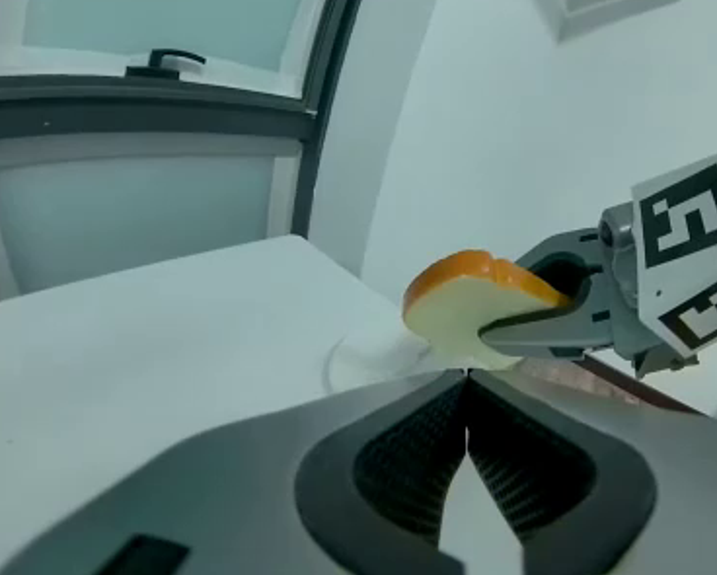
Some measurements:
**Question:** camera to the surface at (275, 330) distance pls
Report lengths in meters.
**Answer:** 0.356m.

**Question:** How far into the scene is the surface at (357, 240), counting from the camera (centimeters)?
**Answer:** 81.2cm.

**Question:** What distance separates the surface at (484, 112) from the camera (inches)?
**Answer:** 32.3in.

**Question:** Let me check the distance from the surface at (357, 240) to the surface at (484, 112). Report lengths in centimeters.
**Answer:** 62.5cm.

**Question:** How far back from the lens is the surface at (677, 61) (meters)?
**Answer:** 0.507m.

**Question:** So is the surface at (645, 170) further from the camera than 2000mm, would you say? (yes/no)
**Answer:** No.

